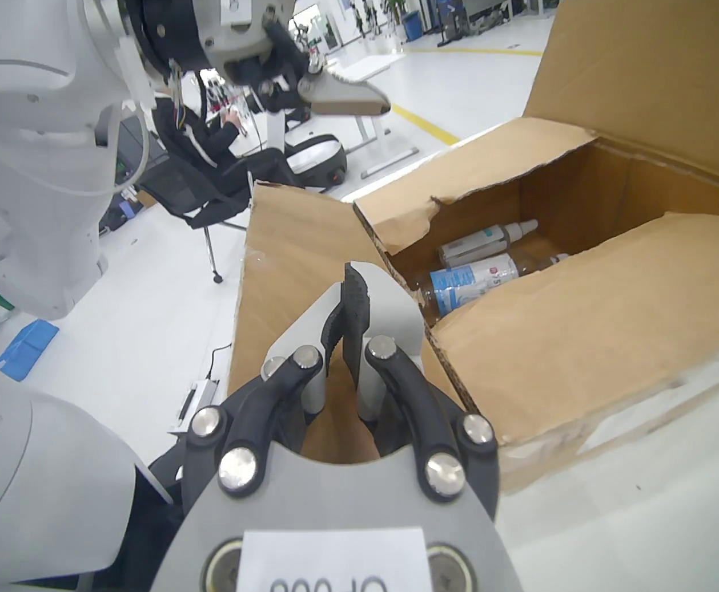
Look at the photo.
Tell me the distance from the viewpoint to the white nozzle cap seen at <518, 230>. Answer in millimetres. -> It's 355 millimetres away.
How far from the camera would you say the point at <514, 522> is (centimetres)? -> The depth is 21.6 centimetres.
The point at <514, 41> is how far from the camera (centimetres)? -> I'd estimate 276.3 centimetres.
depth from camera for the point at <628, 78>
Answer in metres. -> It's about 0.201 metres away.
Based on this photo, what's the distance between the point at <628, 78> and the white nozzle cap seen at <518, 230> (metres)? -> That's roughly 0.183 metres.
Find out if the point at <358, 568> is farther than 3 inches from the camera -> No.
